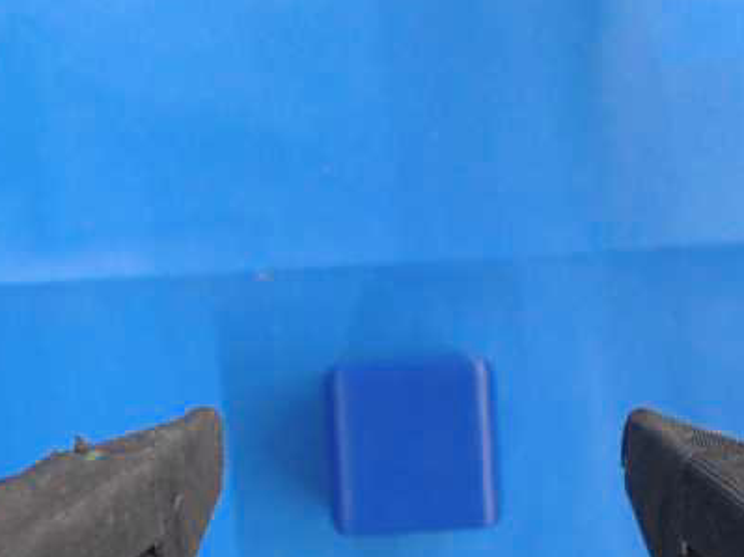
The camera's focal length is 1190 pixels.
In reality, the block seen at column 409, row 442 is 3.9 centimetres wide.
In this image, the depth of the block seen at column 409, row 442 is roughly 28.0 centimetres.
